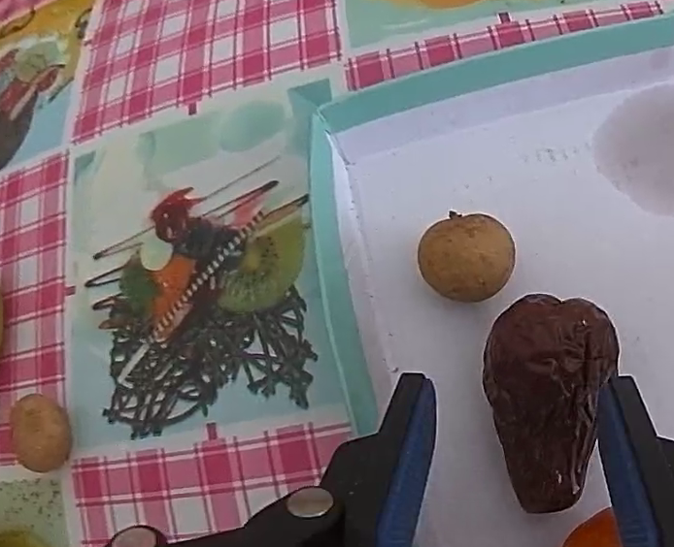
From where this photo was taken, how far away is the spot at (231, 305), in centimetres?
19.3 centimetres

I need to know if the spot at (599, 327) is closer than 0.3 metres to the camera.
yes

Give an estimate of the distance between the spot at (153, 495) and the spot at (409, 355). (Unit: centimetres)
9.5 centimetres

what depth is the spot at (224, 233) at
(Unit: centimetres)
20.3 centimetres

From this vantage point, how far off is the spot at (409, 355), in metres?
0.167 metres

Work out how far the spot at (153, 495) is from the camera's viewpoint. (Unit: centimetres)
17.8 centimetres

